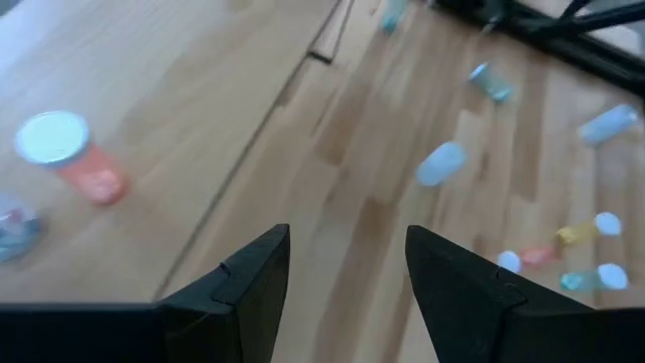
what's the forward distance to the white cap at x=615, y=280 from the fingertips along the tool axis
Approx. 7.6 in
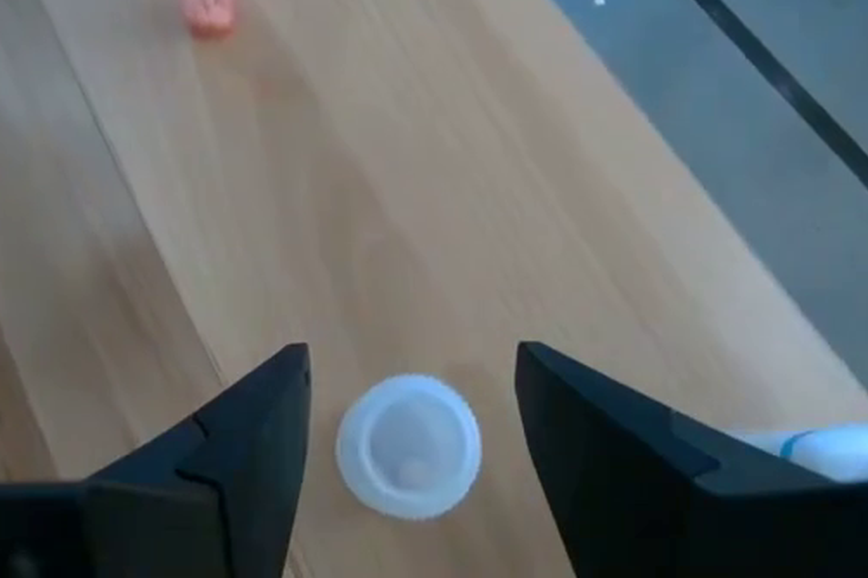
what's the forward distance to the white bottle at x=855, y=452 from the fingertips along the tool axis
Approx. 0.2 in
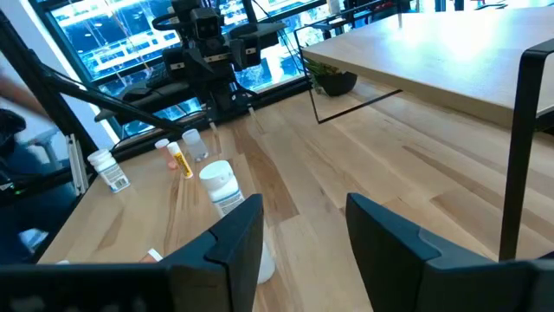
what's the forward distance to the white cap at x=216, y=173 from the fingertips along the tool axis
Approx. 8.3 in
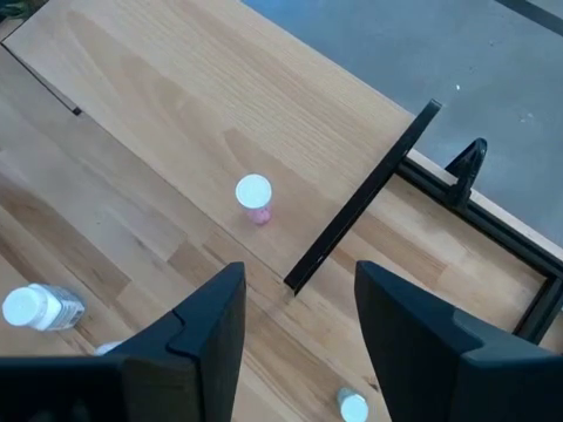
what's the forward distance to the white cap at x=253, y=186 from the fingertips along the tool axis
Approx. 6.9 in
